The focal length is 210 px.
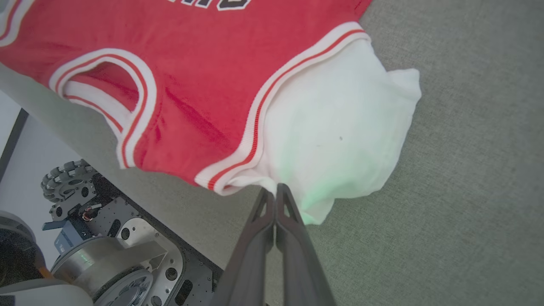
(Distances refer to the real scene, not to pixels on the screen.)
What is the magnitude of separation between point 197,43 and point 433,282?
0.832 ft

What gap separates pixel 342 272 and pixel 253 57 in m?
0.177

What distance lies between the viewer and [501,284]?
133 mm

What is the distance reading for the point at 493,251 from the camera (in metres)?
0.131

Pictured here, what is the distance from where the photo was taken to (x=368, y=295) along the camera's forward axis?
157mm

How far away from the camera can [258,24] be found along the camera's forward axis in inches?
6.38

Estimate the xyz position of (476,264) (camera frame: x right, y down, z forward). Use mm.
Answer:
(134, 64, 133)

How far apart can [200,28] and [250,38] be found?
0.047m

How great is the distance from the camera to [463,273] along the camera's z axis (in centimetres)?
13.5

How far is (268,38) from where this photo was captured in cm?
15.9

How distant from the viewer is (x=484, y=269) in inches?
5.22

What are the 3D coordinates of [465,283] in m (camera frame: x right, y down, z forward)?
(0.129, 0.078, 0.136)

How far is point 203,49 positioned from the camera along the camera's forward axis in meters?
0.171

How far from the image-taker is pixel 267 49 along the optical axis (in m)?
0.157

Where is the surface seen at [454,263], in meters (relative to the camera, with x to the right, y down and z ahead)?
(0.121, 0.064, 0.136)
